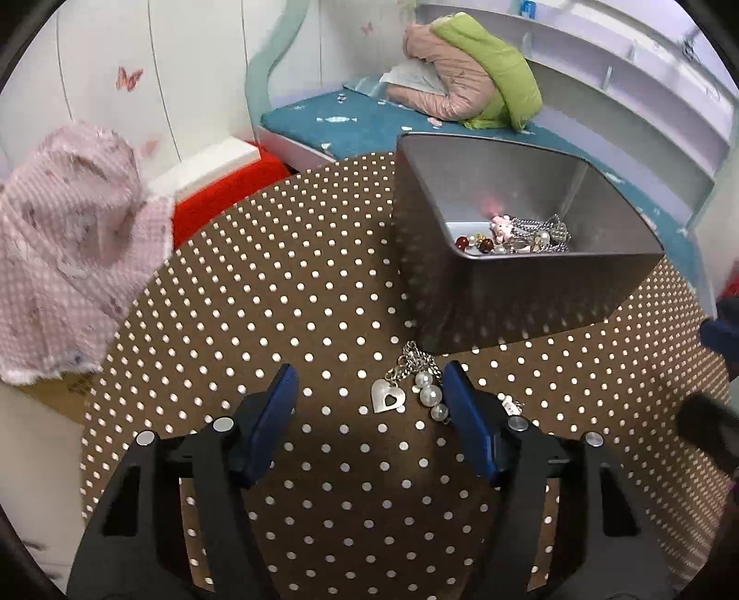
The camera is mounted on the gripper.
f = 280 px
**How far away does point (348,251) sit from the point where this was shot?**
Approx. 172 mm

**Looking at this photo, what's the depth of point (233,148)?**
Approx. 944 mm

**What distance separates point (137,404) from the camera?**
Approx. 108 mm

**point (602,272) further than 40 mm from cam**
Yep

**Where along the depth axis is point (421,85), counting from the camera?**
Approx. 991 mm

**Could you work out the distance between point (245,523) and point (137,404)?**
Approx. 120 mm

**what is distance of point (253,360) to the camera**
Approx. 130 mm

